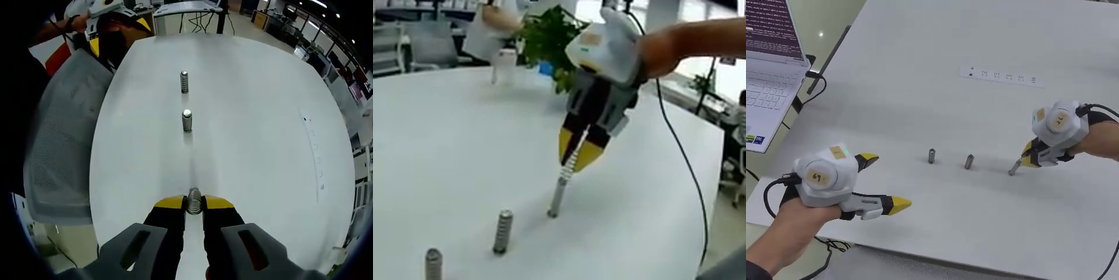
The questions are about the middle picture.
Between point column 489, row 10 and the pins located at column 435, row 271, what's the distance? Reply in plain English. roughly 1.568 metres
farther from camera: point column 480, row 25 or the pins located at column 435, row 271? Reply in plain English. It would be point column 480, row 25.
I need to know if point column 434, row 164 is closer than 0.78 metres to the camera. Yes.
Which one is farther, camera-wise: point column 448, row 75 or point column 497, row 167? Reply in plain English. Looks like point column 448, row 75.
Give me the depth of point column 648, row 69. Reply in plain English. Maybe 0.357 metres.
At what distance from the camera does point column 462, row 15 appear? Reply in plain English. Looks like 5.484 metres.
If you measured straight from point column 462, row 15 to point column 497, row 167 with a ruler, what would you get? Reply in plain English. Estimated: 5.919 metres.
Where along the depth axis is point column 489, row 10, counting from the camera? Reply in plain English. 1.509 metres or so.
